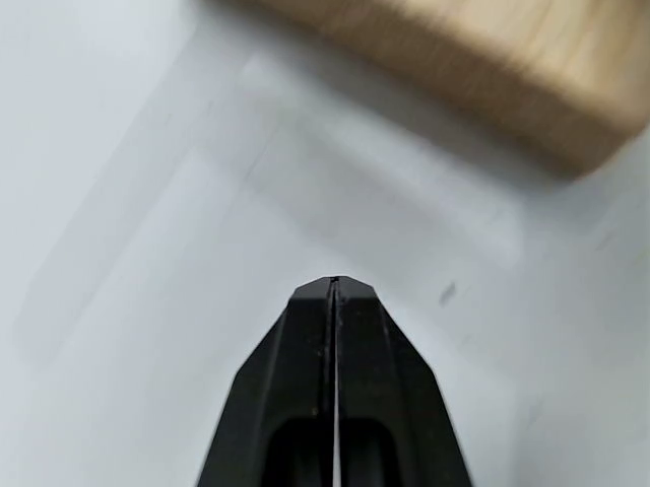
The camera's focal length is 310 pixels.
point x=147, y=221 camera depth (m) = 0.118
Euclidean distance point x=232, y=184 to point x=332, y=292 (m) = 0.065
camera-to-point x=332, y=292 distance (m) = 0.080
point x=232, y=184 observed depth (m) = 0.116
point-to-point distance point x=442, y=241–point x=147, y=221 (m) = 0.110
